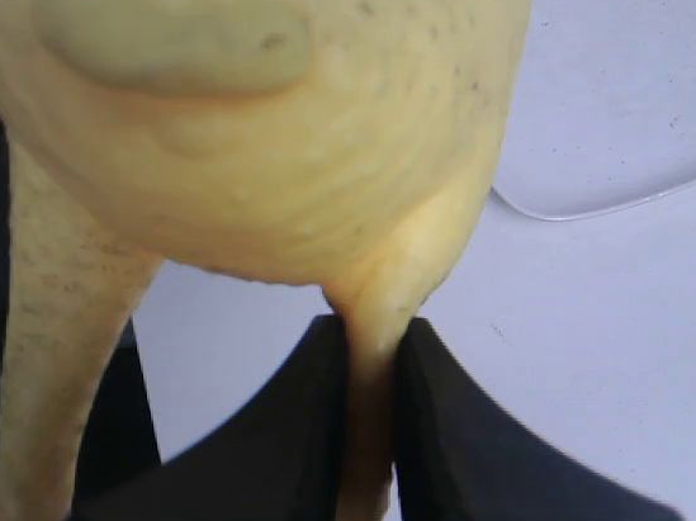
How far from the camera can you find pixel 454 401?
0.085 meters

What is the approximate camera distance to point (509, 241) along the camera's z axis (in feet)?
1.224

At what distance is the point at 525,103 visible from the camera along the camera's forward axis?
39.4cm

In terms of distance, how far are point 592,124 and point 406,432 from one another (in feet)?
1.104

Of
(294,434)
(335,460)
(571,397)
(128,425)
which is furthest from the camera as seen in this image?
(128,425)

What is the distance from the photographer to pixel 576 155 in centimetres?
37.9

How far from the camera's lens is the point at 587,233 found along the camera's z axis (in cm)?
36.7

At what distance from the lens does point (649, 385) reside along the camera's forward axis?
0.344m

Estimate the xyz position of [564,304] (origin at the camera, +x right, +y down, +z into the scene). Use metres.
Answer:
(0.124, 0.025, 0.360)

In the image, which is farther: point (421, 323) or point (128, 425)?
point (128, 425)

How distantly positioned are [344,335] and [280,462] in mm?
40

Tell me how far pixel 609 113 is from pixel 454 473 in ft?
1.211

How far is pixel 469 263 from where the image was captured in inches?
14.72

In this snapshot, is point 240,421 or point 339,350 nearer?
point 240,421

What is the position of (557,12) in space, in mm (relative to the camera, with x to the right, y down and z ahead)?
(139, -166, 407)

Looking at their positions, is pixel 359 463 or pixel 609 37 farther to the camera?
pixel 609 37

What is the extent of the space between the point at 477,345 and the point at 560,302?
0.054 m

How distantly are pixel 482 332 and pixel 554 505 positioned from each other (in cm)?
31.1

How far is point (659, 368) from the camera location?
1.132 ft

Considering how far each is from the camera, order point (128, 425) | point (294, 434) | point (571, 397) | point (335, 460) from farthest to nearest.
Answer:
point (128, 425)
point (571, 397)
point (335, 460)
point (294, 434)

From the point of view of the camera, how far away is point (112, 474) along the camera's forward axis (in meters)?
0.381

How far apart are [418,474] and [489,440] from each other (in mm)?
13

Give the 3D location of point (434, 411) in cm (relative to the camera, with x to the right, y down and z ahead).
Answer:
(1.1, 1.9, 8.3)
